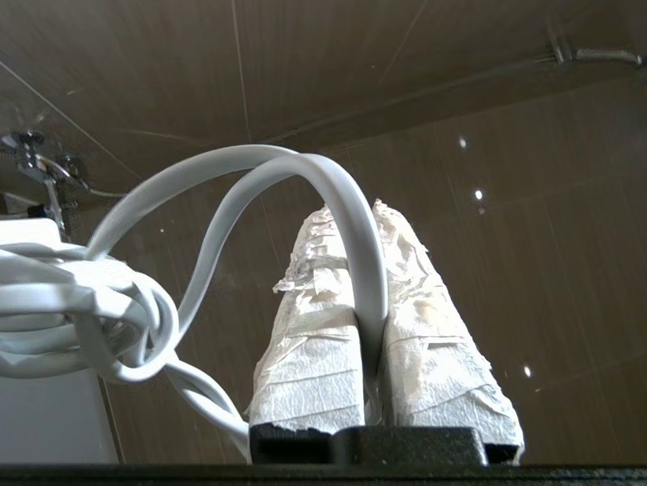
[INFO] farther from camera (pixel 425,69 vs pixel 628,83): pixel 628,83
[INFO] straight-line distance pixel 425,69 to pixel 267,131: 0.39 m
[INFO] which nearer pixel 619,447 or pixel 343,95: pixel 343,95
